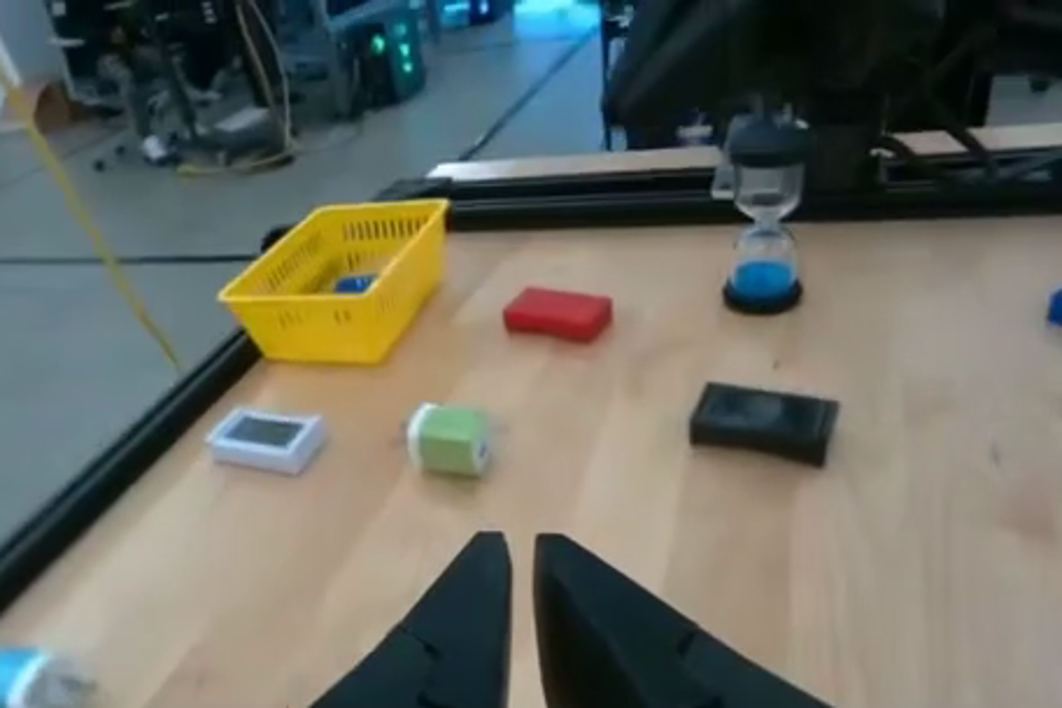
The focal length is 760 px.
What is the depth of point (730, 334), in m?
0.440
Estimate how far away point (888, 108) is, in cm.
50.8
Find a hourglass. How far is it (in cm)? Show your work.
Location: (772, 143)
Edge pixels: (764, 313), (770, 120)
Size in the image = √((770 − 764)² + (313 − 120)²) = 193 px
Real size ≈ 10.8 cm
Distance from the camera = focal length × real size ÷ size in the image = 760 × 10.8 ÷ 193 = 42.5 cm
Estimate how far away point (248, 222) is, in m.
3.393
